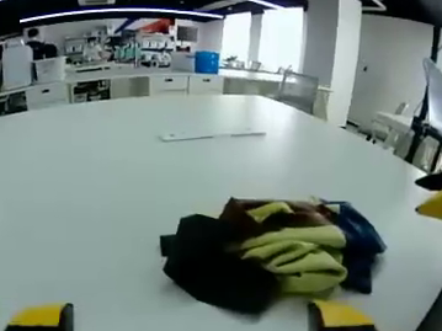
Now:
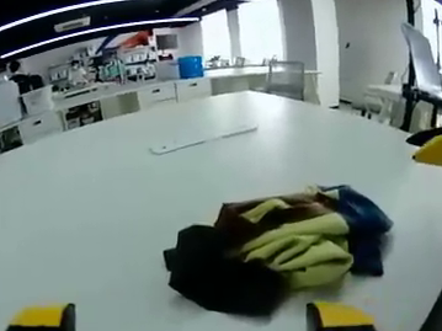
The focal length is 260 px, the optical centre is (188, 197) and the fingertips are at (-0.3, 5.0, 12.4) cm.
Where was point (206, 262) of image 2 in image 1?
[204, 253]
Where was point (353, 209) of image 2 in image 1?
[352, 226]
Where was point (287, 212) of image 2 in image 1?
[290, 217]
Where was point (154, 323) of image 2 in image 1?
[147, 309]
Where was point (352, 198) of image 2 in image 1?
[352, 216]
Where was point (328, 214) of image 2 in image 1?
[328, 226]
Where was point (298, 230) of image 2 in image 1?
[298, 236]
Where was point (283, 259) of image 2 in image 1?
[280, 261]
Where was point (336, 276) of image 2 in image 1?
[328, 286]
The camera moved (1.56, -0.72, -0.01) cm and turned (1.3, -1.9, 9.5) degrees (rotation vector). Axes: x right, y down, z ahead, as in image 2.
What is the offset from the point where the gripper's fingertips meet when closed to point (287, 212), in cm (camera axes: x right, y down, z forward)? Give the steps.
Match in image 1: (290, 217)
Lens distortion: small
With the camera's turn undone = (290, 217) rotated by (-1.3, 1.9, -9.5) degrees = (303, 205)
Shift in x = 303 - 287 = 16 px
Pixels from centre = 303 - 188 = 115 px
Depth = (focal length · move right - pixels from centre · move ahead) / shift = (260 · 1.56 - 115 · (-0.01)) / 16 = (405.6 - (-1.15)) / 16 = 406.75 / 16 = 25.4 cm
Right of the camera ≈ 10.2 cm
Down from the camera ≈ 1.5 cm
Offset = (right, down, depth) - fingertips = (10.2, 1.5, 25.4) - (-0.3, 5.0, 12.4) = (10.5, -3.5, 13.0) cm
Between the fingers? no
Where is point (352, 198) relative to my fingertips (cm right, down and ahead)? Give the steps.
Match in image 1: (352, 216)
Lens distortion: too large to triangulate
Depth ≈ 28.4 cm
Right of the camera ≈ 20.9 cm
Down from the camera ≈ 0.2 cm
Offset = (right, down, depth) - fingertips = (20.9, 0.2, 28.4) - (-0.3, 5.0, 12.4) = (21.2, -4.8, 16.0) cm
Between the fingers? no
